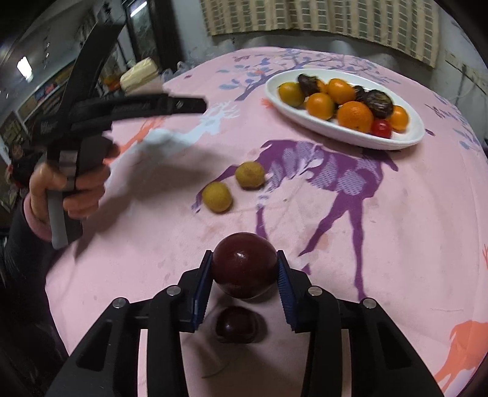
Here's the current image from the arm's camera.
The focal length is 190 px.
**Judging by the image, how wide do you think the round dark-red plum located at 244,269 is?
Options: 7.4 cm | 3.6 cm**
3.6 cm

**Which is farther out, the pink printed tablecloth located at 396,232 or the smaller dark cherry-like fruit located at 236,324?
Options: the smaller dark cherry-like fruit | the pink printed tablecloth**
the pink printed tablecloth

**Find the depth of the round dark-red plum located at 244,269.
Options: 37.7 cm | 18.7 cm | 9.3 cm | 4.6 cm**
9.3 cm

